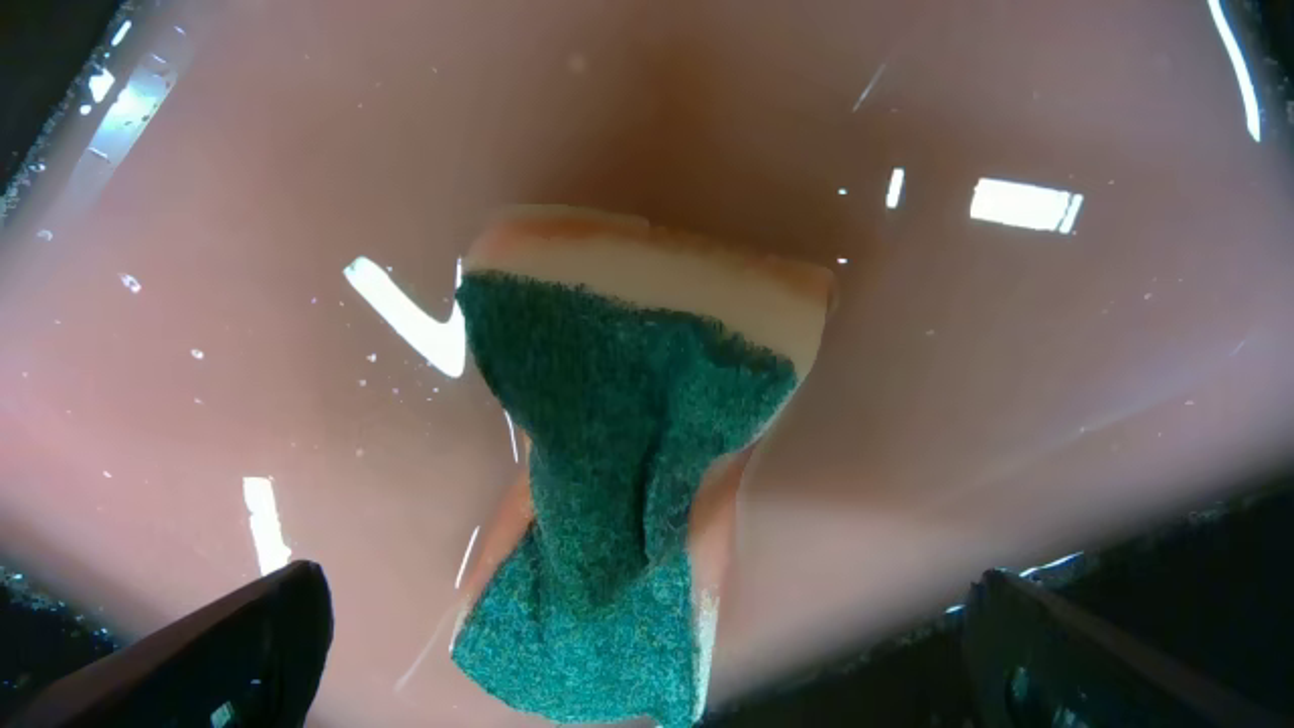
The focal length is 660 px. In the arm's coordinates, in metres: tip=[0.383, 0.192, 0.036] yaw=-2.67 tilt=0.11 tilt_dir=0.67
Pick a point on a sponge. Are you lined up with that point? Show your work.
Sponge: at (605, 504)
Going straight down, the gripper lands at: (648, 561)
Offset right in the picture ≈ -0.007 m
Offset up in the picture ≈ 0.011 m
Picture right, in the arm's axes = (cos(yaw), sin(yaw)) = (cos(-2.67), sin(-2.67)) = (-0.891, -0.454)
Picture up, in the arm's axes = (-sin(yaw), cos(yaw)) = (0.454, -0.891)
Move = offset right × picture right + offset up × picture up = -0.007 × (-0.891, -0.454) + 0.011 × (0.454, -0.891) = (0.011, -0.007) m
New position = tip + move = (0.383, 0.192) + (0.011, -0.007) = (0.394, 0.185) m
Distance to move = √(0.011² + (-0.007)²) = 0.013 m
Lined up (within 0.02 m)? 0.013 < 0.02, so yes
